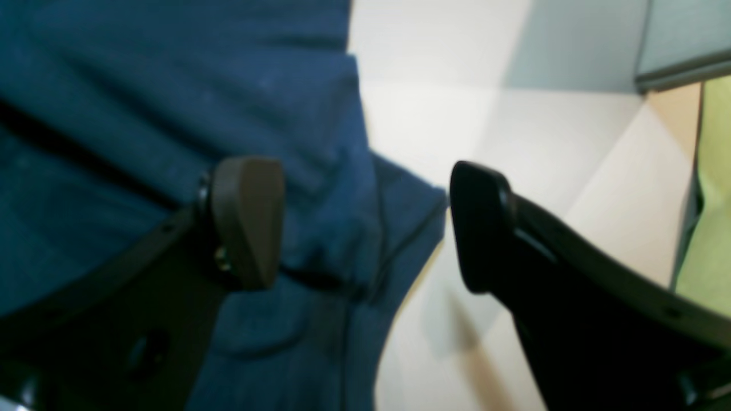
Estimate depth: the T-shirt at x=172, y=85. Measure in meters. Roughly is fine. I'd estimate 0.15 meters.
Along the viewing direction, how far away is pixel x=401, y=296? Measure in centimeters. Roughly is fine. Approximately 20 centimeters.
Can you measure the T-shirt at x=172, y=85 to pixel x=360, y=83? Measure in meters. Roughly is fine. That's roughly 0.10 meters.
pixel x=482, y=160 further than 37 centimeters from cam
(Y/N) N
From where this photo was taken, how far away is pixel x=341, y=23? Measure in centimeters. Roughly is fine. 18 centimeters from the camera.
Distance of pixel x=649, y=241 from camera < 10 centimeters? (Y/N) N
